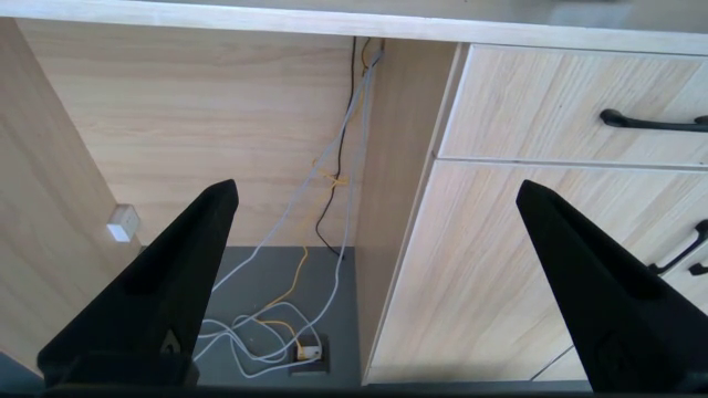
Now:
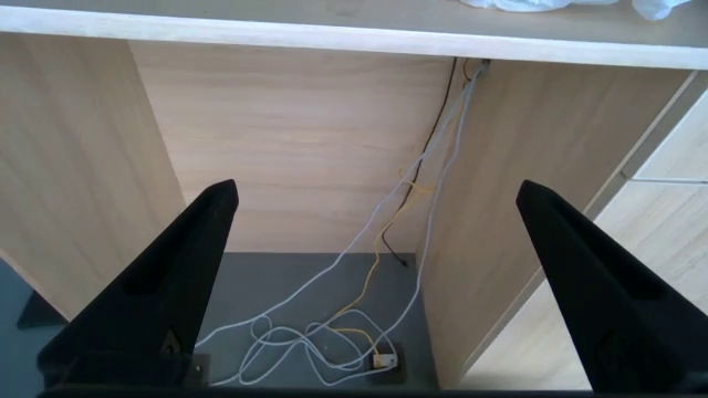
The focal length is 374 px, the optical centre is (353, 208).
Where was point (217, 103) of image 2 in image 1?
[124, 93]
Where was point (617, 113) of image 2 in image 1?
[431, 91]
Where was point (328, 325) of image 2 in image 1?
[255, 317]
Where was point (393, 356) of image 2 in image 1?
[317, 348]
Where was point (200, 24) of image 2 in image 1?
out of view
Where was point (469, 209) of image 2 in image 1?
[373, 199]
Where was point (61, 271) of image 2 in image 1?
out of view
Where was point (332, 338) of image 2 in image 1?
[258, 331]
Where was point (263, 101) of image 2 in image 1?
[170, 91]
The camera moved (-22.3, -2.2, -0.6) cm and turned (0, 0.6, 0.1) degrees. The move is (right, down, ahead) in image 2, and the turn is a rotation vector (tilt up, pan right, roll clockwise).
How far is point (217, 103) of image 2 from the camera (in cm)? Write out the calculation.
Same point in image 1: (124, 93)
Lens distortion: small
Corrected for the turn = (124, 93) rotated by (0, -0.6, -0.1) degrees = (118, 93)
Disparity in x = 118 - 217 = -99 px
Pixels from centre = 118 - 353 = -235 px
Depth = (focal length × move right - pixels from centre × move ahead) / disparity = (374 × (-22.3) - (-235) × (-0.6)) / (-99) = (-8340.2 - 141) / (-99) = -8481.2 / (-99) = 85.7 cm
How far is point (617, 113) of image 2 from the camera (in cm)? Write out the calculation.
Same point in image 1: (431, 91)
Lens distortion: small
Corrected for the turn = (431, 91) rotated by (0, -0.6, -0.1) degrees = (427, 91)
Disparity in x = 427 - 617 = -190 px
Pixels from centre = 427 - 353 = 74 px
Depth = (focal length × move right - pixels from centre × move ahead) / disparity = (374 × (-22.3) - 74 × (-0.6)) / (-190) = (-8340.2 - (-44.4)) / (-190) = -8295.8 / (-190) = 43.7 cm
